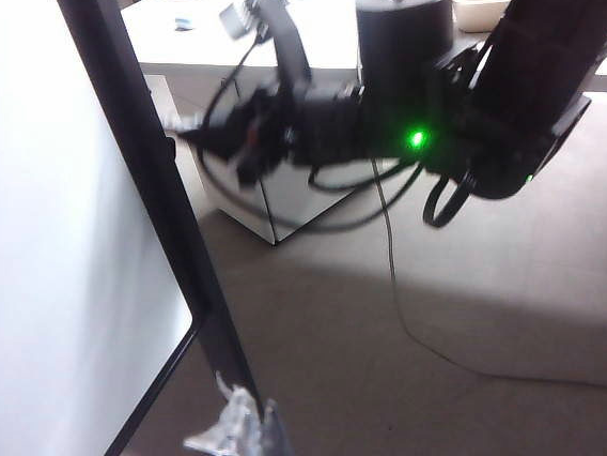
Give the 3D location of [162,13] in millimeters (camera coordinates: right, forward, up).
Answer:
(-340, 1179, 519)

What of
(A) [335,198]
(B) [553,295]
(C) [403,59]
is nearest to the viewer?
(C) [403,59]

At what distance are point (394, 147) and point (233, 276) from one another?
126.7 cm

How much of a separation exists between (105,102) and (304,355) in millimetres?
1016

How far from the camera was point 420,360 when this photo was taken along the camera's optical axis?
1195 millimetres

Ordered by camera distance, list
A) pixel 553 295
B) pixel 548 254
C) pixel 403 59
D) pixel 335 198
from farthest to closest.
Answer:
pixel 335 198 > pixel 548 254 > pixel 553 295 > pixel 403 59

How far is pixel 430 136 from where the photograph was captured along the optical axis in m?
0.304

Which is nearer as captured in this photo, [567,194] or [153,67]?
[153,67]

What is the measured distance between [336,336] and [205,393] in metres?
0.363

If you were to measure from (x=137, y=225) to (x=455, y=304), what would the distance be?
1.083 metres

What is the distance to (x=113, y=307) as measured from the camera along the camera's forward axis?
38.4cm

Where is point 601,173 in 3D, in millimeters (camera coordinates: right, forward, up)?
(1001, 1638, 182)

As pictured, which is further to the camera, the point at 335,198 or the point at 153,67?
the point at 335,198

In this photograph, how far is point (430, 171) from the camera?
1.026ft

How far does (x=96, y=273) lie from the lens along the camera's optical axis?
0.363 metres

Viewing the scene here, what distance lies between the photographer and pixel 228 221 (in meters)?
1.778

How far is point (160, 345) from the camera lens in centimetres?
44.7

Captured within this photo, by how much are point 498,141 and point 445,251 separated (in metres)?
1.252

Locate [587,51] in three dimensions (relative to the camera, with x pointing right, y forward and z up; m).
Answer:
(0.127, 0.218, 0.079)

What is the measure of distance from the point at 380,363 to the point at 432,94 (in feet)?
3.334

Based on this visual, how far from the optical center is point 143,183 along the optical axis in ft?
1.309

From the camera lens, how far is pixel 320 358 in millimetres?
1251

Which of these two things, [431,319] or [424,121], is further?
[431,319]
